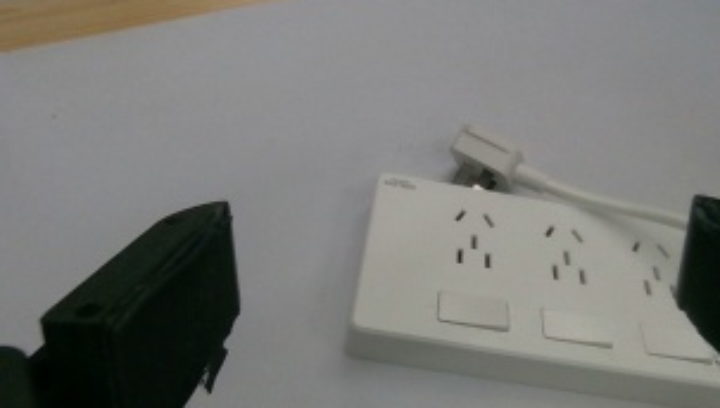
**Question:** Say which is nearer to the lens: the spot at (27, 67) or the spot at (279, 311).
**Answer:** spot at (279, 311)

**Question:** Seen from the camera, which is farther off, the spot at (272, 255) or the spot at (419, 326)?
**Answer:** spot at (272, 255)

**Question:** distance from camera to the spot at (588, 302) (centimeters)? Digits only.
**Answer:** 21.7

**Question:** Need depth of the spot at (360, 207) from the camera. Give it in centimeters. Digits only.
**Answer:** 27.1

